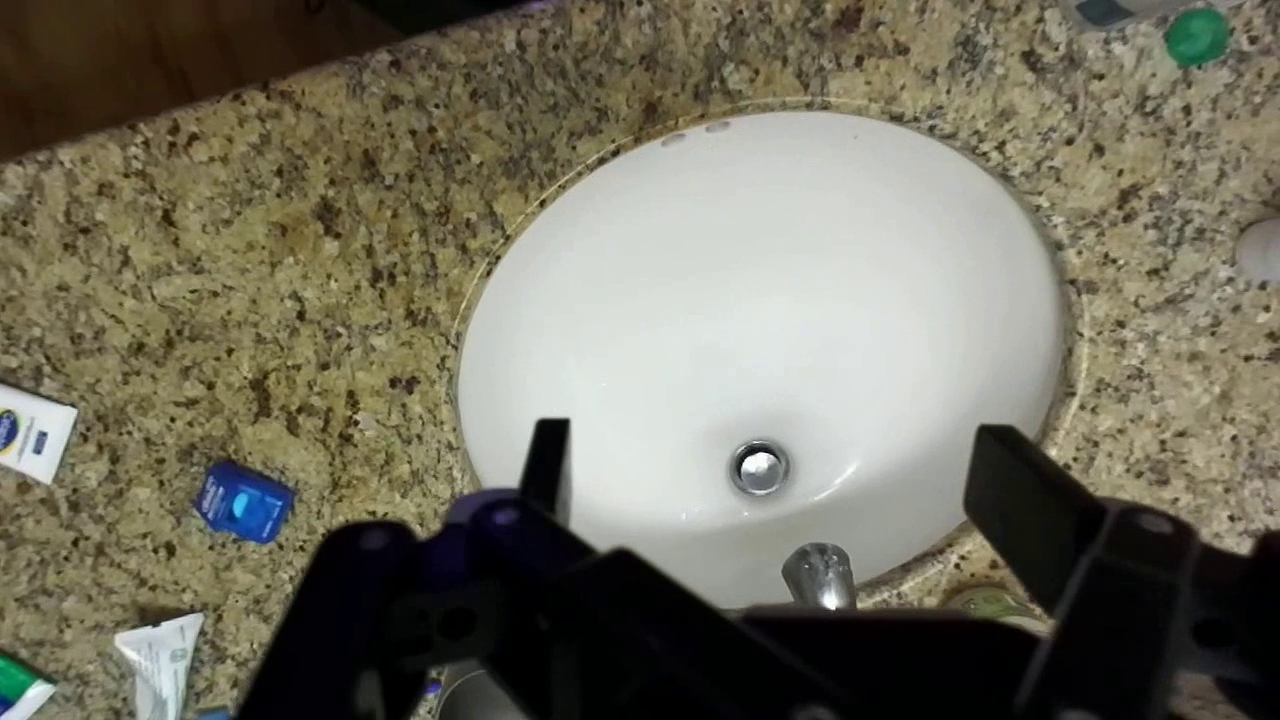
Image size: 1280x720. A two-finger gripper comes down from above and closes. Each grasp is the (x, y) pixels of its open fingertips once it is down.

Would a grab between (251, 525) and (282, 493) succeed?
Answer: No

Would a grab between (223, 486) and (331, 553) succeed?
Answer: No

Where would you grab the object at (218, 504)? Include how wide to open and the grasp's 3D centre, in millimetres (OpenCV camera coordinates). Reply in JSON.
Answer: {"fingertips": [[195, 457], [301, 532]], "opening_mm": 86, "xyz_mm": [-269, 91, 506]}

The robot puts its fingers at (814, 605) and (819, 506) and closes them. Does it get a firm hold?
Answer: Yes

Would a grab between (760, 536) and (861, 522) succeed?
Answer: No

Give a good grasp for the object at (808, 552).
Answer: [[762, 568], [863, 556]]

